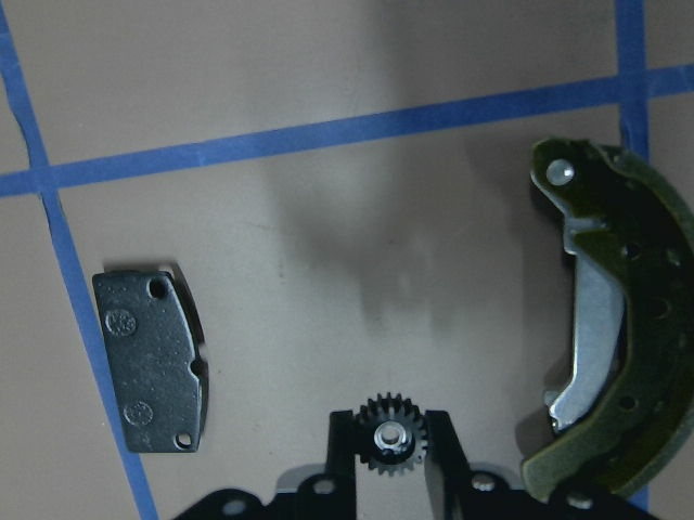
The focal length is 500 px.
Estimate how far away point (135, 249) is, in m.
0.219
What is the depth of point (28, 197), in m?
0.216
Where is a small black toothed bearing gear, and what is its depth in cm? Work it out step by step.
Location: (392, 427)
Edge pixels: (390, 393), (393, 473)
Size in the image = √((393 − 390)² + (473 − 393)²) = 80 px
Physical size ≈ 2.3 cm
Depth = focal length × physical size / size in the image = 500 × 2.3 / 80 = 14.4 cm
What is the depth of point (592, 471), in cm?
21.0
